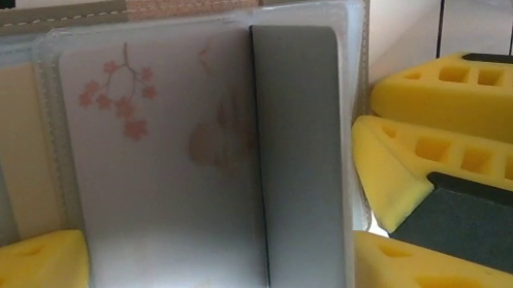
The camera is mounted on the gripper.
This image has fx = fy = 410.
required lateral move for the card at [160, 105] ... left
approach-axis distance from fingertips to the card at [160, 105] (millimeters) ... 21
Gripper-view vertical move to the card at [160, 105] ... up
